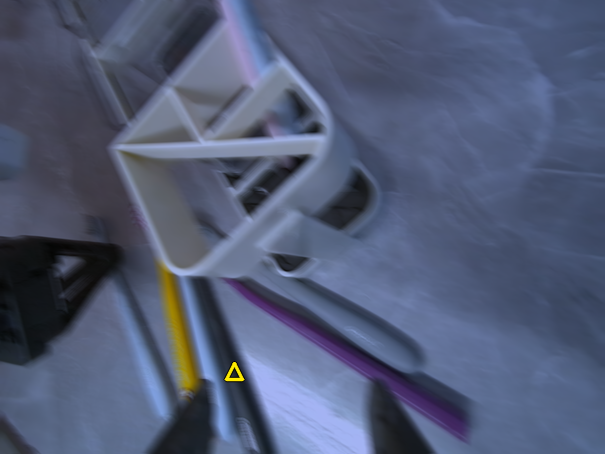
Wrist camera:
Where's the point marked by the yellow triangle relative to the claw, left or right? left
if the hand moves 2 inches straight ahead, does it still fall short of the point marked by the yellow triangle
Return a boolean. True
